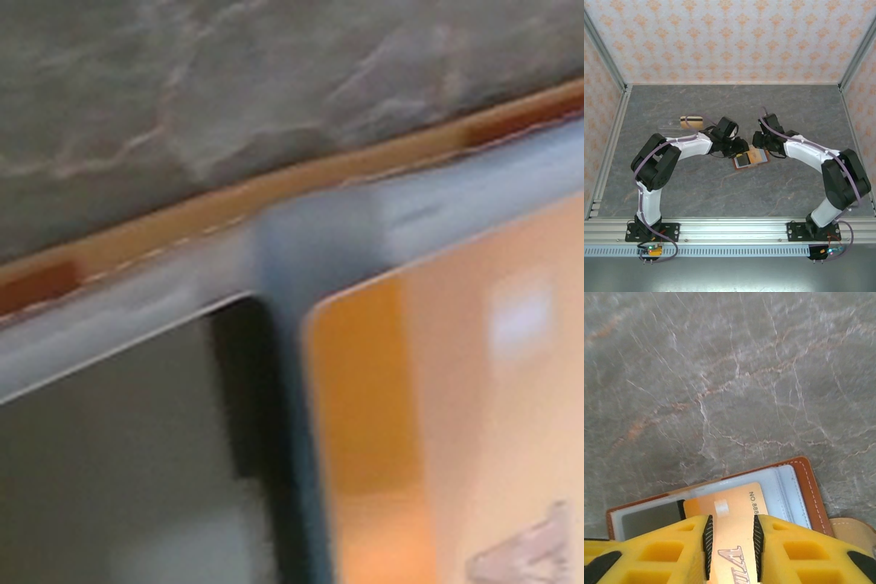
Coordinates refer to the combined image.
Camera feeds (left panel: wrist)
From the orange-gold credit card at (504, 480) to the spot at pixel (550, 582) it is 1.8 centimeters.
For the spot at pixel (550, 582) versus the spot at pixel (355, 315), the deeper object is the spot at pixel (550, 582).
The distance from the camera to the orange-gold credit card at (504, 480) is 11.9 centimeters.
The spot at pixel (463, 262) sits 10.9 centimeters from the camera.
The straight-line distance between the spot at pixel (199, 428) and the spot at pixel (460, 454) is 2.9 centimeters.
Measured from the camera, the spot at pixel (460, 454) is 11.4 centimeters away.
In camera coordinates, the spot at pixel (199, 428) has a depth of 10.0 centimeters.
